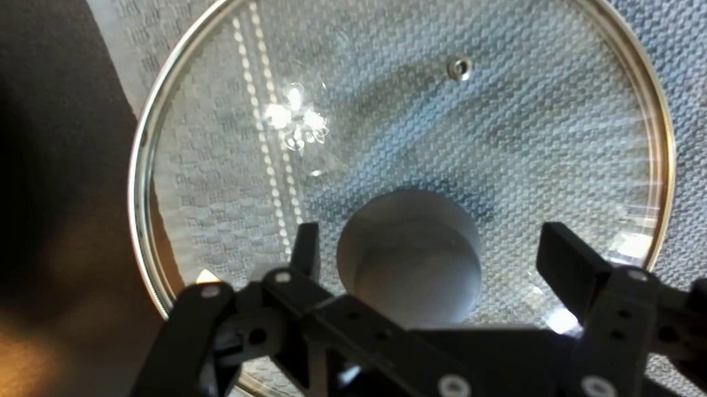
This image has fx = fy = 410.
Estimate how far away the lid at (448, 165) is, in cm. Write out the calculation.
Actual size: about 25.4 cm
Endpoints: (131, 165), (674, 165)
Apparent size = 674 - 131 = 543 px
Distance from the camera = focal length * actual size / apparent size = 410 * 25.4 / 543 = 19.2 cm
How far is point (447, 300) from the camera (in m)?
0.151
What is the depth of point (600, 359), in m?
0.075
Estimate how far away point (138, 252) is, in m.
0.201
